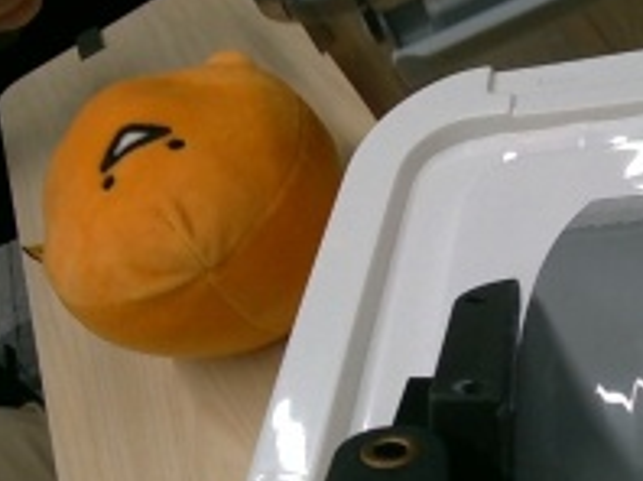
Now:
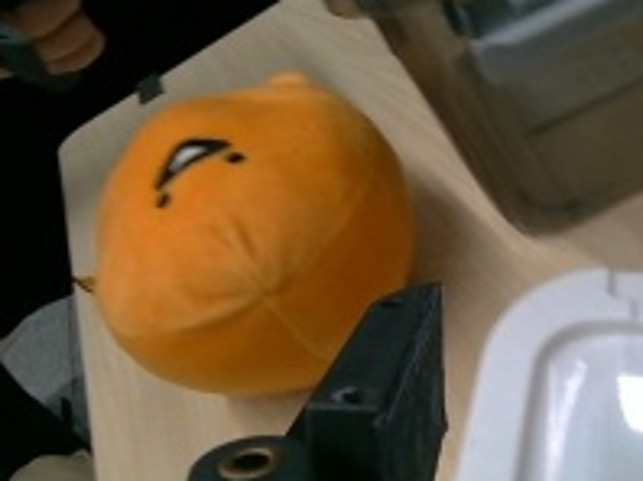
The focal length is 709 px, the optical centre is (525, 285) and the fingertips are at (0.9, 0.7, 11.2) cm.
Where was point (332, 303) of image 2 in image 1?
[267, 278]
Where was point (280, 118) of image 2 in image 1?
[218, 104]
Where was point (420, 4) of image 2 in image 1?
[346, 13]
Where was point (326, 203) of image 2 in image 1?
[261, 188]
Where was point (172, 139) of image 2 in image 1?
[115, 123]
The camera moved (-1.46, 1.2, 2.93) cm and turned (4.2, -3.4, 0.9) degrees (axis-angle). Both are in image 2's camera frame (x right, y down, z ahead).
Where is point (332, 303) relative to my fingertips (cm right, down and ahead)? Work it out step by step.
Same point in image 1: (267, 278)
Lens distortion: small
With the camera's turn undone = (267, 278) rotated by (-4.2, 3.4, -0.9) degrees = (314, 333)
Shift in y = 333 − 303 = 30 px
Pixels from centre = 333 − 285 = 48 px
Depth = (focal length × move down − pixels from centre × move ahead) ÷ shift = (709 × 1.2 − 48 × 2.93) ÷ 30 = (850.8 − 140.64) ÷ 30 = 710.16 ÷ 30 = 23.7 cm
Right of the camera = (x − centre x) × depth ÷ focal length = (332 − 525) × 23.7 ÷ 709 = -6.5 cm
Down from the camera = (y − centre y) × depth ÷ focal length = (303 − 285) × 23.7 ÷ 709 = 0.6 cm
Offset = (right, down, depth) − fingertips = (-6.5, 0.6, 23.7) − (0.9, 0.7, 11.2) = (-7.4, -0.1, 12.5) cm
If I closed now, would that point be between the fingertips? no
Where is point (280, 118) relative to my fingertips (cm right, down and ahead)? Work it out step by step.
Same point in image 1: (218, 104)
Lens distortion: small
With the camera's turn undone = (218, 104) rotated by (-4.2, 3.4, -0.9) degrees = (269, 166)
Shift in y = 166 − 118 = 48 px
Pixels from centre = 166 − 285 = -119 px
Depth = (focal length × move down − pixels from centre × move ahead) ÷ shift = (709 × 1.2 − (-119) × 2.93) ÷ 48 = (850.8 − (-348.67)) ÷ 48 = 1199.47 ÷ 48 = 25.0 cm
Right of the camera = (x − centre x) × depth ÷ focal length = (280 − 525) × 25.0 ÷ 709 = -8.6 cm
Down from the camera = (y − centre y) × depth ÷ focal length = (118 − 285) × 25.0 ÷ 709 = -5.9 cm
Offset = (right, down, depth) − fingertips = (-8.6, -5.9, 25.0) − (0.9, 0.7, 11.2) = (-9.5, -6.6, 13.8) cm
If I closed now, would that point be between the fingertips? no
